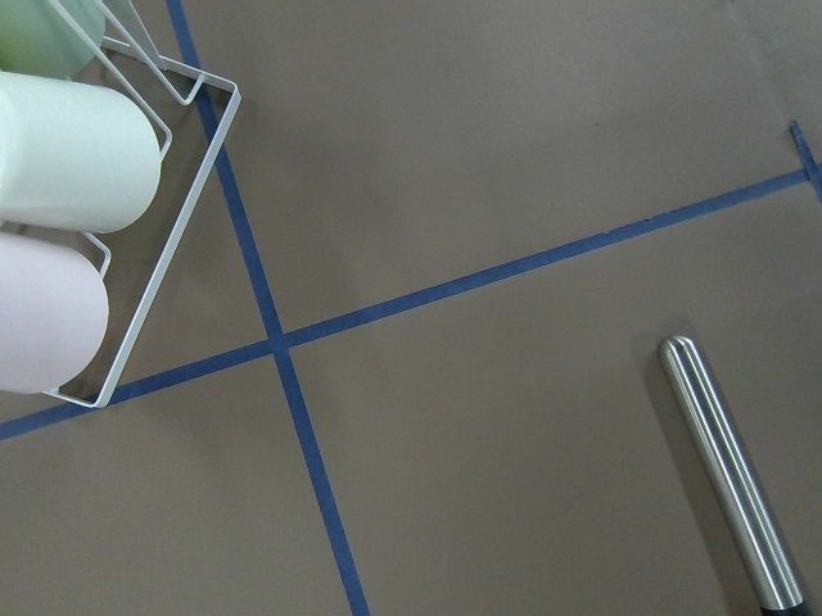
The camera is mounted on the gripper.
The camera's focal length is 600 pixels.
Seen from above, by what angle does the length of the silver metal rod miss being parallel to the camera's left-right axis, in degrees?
Approximately 70°.
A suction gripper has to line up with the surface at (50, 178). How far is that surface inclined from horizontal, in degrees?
Approximately 79°.
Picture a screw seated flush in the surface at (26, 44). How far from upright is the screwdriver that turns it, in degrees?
Approximately 73°.
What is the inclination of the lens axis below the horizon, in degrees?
Approximately 79°.
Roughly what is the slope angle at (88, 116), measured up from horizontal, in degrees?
Approximately 61°.
